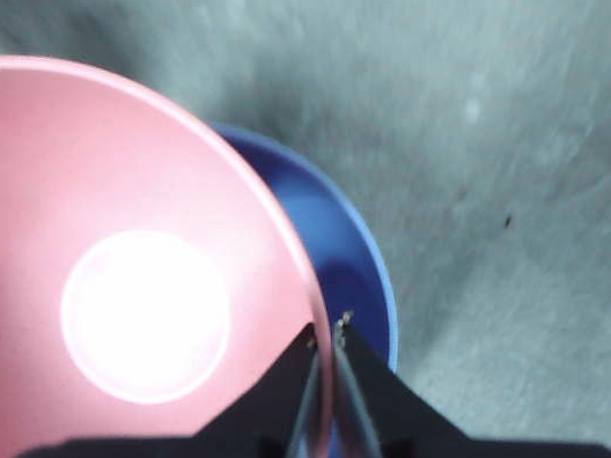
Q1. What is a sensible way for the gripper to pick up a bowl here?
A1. Pinch it by the rim

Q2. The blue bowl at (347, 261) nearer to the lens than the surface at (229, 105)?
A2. Yep.

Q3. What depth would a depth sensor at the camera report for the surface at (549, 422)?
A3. Estimated at 23.8 centimeters.

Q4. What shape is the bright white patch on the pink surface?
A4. The bright white patch is round.

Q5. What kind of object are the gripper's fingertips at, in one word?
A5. Bowl

